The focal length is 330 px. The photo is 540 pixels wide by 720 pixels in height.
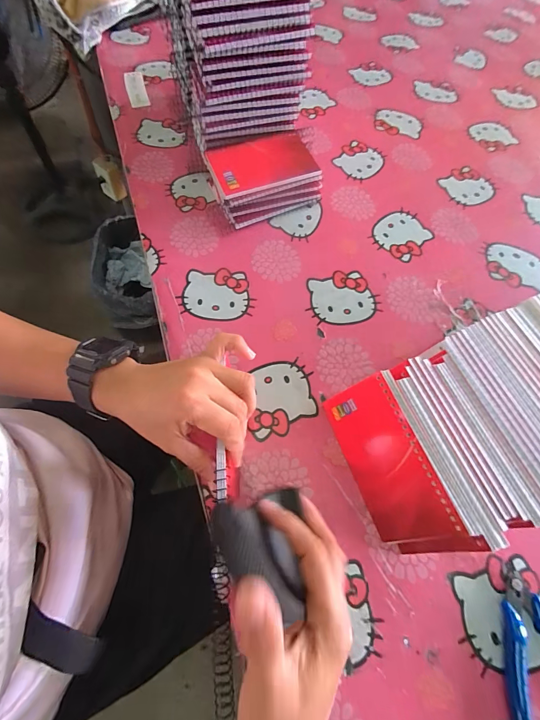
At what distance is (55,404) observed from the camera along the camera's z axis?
424 millimetres

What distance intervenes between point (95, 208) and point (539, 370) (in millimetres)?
1667

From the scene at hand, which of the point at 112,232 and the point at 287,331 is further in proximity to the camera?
the point at 112,232

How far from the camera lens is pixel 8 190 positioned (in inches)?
56.23

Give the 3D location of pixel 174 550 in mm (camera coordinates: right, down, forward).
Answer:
(-111, 212, 390)

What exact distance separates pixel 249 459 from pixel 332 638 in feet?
0.515

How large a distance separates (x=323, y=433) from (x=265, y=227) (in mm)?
276

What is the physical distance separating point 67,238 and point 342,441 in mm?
1652

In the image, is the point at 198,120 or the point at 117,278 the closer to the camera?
the point at 198,120

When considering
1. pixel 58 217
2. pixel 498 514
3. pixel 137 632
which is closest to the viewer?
pixel 498 514

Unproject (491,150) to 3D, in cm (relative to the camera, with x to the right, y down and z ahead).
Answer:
(36.6, -35.2, 55.6)

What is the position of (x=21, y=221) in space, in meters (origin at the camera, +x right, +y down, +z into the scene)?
(-1.188, -0.666, 1.434)

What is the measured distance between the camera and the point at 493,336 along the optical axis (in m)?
0.320

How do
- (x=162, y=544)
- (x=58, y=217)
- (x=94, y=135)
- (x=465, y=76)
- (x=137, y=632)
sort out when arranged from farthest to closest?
(x=58, y=217) > (x=94, y=135) > (x=465, y=76) > (x=162, y=544) > (x=137, y=632)

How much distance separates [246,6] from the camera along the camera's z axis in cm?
31.7

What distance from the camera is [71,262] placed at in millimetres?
1478

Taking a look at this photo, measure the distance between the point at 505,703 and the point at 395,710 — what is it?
8.6 cm

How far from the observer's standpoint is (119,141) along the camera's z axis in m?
0.482

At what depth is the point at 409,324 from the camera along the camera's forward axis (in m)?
0.411

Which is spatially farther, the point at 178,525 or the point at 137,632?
the point at 178,525

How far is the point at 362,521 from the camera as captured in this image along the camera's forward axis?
32.6cm

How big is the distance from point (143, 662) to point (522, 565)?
36.8 cm

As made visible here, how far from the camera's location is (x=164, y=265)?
40.4cm
